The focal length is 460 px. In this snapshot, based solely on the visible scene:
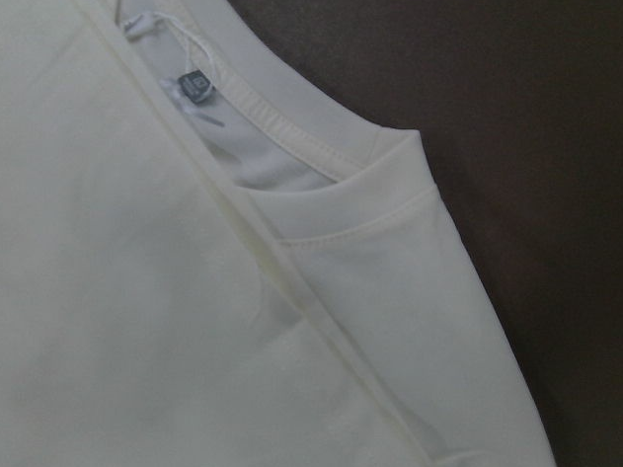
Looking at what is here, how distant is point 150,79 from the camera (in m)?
0.208

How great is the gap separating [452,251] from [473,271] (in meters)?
0.011

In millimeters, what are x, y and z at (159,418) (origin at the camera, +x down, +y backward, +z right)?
(78, -193, -64)

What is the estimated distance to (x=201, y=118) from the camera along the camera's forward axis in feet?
0.663

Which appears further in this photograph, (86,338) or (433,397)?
(86,338)

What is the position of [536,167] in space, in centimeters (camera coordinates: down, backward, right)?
(-2.6, -17.7, 8.7)

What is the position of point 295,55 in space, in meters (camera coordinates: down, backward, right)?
(-0.077, -0.198, -0.007)

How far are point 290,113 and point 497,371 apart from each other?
13.2 cm

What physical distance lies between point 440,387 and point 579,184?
9.4 centimetres

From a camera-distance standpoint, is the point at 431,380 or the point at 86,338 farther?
the point at 86,338

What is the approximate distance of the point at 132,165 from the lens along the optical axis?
206 millimetres

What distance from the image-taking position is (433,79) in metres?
0.187

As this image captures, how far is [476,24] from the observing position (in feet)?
0.610

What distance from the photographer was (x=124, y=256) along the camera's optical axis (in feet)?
0.666

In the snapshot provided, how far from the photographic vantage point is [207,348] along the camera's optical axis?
0.193 metres

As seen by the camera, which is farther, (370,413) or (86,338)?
(86,338)

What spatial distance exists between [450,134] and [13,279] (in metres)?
0.206

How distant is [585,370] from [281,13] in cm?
19.0

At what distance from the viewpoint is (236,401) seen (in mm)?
189

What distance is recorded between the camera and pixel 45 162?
21.4 cm

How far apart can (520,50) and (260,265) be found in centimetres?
13.7
